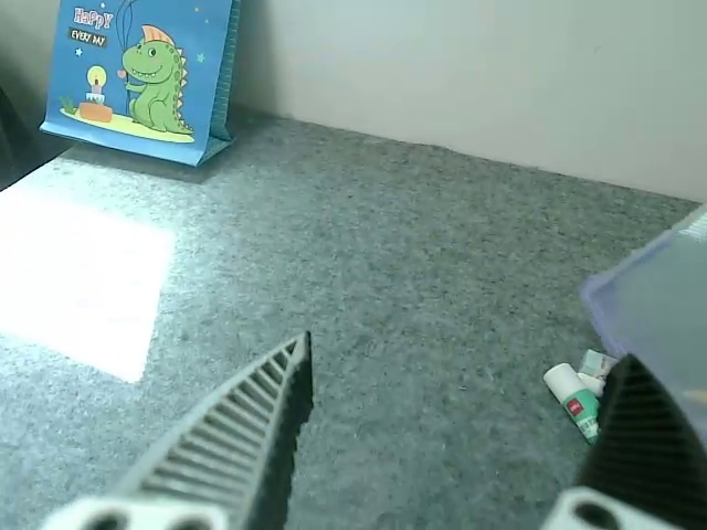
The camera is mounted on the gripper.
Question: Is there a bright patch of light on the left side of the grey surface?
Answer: Yes, there is.

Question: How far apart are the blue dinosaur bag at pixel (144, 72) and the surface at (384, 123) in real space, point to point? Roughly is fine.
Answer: Roughly 26 cm.

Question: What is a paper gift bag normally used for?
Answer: It is used for holding and carrying presents.

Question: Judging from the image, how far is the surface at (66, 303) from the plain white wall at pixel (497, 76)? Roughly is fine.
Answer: Roughly 43 cm.

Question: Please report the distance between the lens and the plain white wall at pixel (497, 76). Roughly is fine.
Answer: Roughly 49 cm.

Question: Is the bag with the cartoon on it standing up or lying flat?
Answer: The bag is standing upright.

